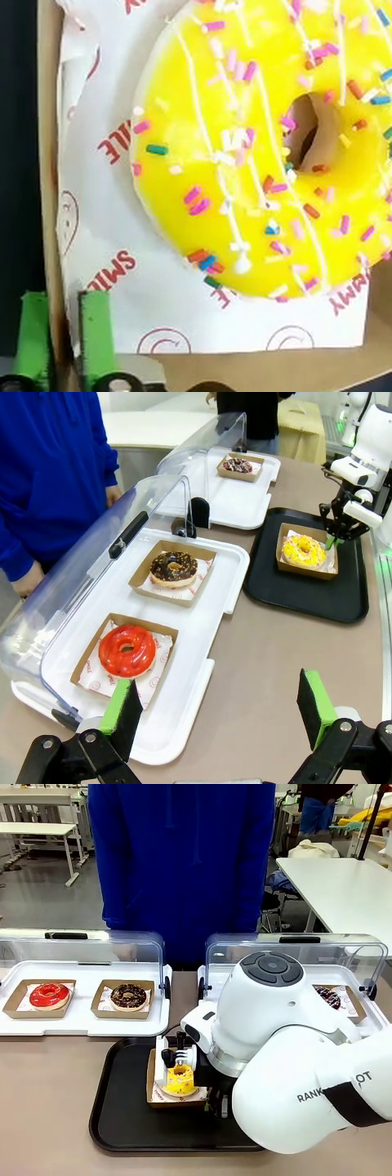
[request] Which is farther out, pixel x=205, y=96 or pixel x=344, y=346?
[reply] pixel x=344, y=346
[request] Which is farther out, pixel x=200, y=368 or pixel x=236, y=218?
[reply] pixel x=200, y=368
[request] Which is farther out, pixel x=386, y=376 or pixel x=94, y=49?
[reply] pixel x=386, y=376
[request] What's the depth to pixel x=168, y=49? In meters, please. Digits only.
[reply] 0.120
